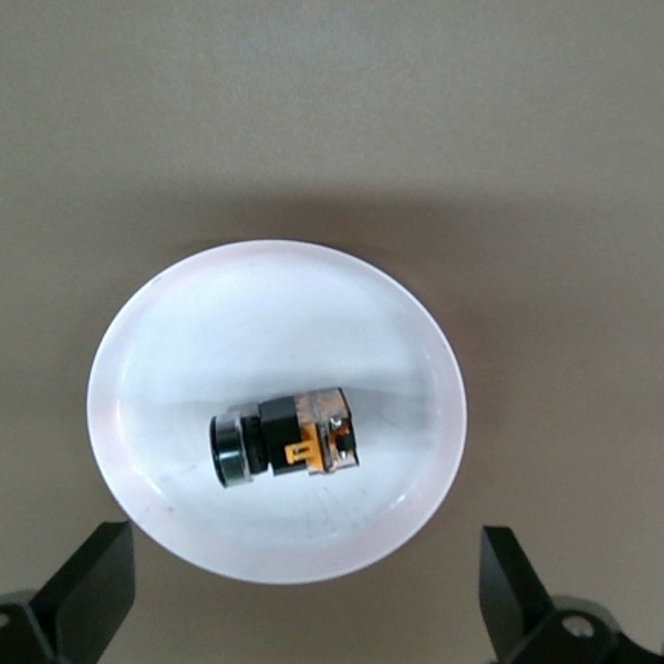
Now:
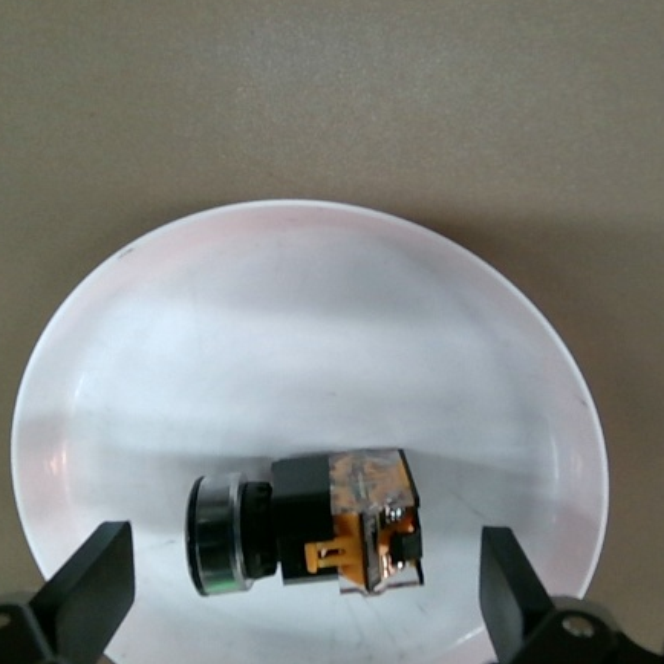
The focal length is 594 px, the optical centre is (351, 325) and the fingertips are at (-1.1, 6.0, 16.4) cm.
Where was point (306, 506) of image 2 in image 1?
[283, 424]
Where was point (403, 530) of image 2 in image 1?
[343, 433]
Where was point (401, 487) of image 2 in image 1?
[340, 407]
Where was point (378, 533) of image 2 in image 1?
[328, 436]
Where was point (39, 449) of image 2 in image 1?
[103, 415]
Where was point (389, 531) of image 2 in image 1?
[334, 435]
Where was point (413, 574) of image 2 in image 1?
[352, 459]
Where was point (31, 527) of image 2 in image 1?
[104, 467]
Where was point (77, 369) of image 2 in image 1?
[123, 358]
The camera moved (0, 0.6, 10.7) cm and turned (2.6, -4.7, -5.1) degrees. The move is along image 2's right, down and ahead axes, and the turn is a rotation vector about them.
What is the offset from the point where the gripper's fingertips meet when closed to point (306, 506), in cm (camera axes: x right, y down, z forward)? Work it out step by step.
Same point in image 1: (283, 424)
Lens distortion: small
With the camera's turn undone = (283, 424) rotated by (-2.6, 4.7, 5.1) degrees = (322, 447)
Shift in y = 447 - 506 = -59 px
Pixels from centre = 447 - 325 = 122 px
Depth = (focal length * move down - pixels from centre * move ahead) / shift = (594 * 0.6 - 122 * 10.7) / (-59) = (356.4 - 1305.4) / (-59) = -949 / (-59) = 16.1 cm
Right of the camera = (x - centre x) * depth / focal length = (306 - 351) * 16.1 / 594 = -1.2 cm
Down from the camera = (y - centre y) * depth / focal length = (506 - 325) * 16.1 / 594 = 4.9 cm
From the fingertips = (right, down, depth) - fingertips = (-1.2, 4.9, 16.1) - (-1.1, 6.0, 16.4) = (-0.1, -1.1, -0.3) cm
Would closing now pinch that exact spot? maybe
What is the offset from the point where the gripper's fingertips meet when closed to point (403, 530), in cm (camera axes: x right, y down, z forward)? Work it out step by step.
Same point in image 1: (343, 433)
Lens distortion: small
With the camera's turn undone = (343, 433) rotated by (-2.6, 4.7, 5.1) degrees = (381, 462)
Shift in y = 462 - 530 = -68 px
Pixels from centre = 462 - 325 = 137 px
Depth = (focal length * move down - pixels from centre * move ahead) / shift = (594 * 0.6 - 137 * 10.7) / (-68) = (356.4 - 1465.9) / (-68) = -1109.5 / (-68) = 16.3 cm
Right of the camera = (x - centre x) * depth / focal length = (403 - 351) * 16.3 / 594 = 1.4 cm
Down from the camera = (y - centre y) * depth / focal length = (530 - 325) * 16.3 / 594 = 5.6 cm
From the fingertips = (right, down, depth) - fingertips = (1.4, 5.6, 16.3) - (-1.1, 6.0, 16.4) = (2.5, -0.4, -0.1) cm
Would closing now pinch that exact spot? maybe
